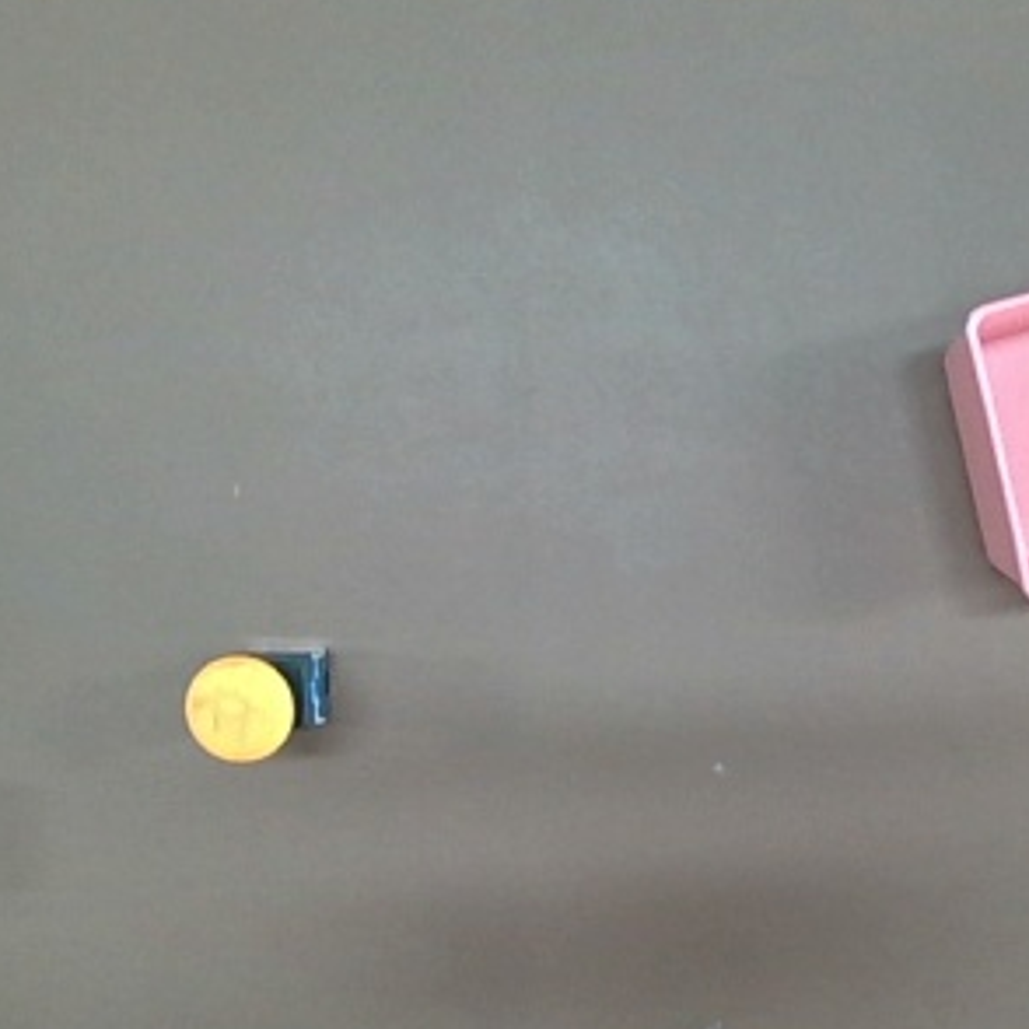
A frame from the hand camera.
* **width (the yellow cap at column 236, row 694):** 37 mm
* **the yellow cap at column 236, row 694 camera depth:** 485 mm
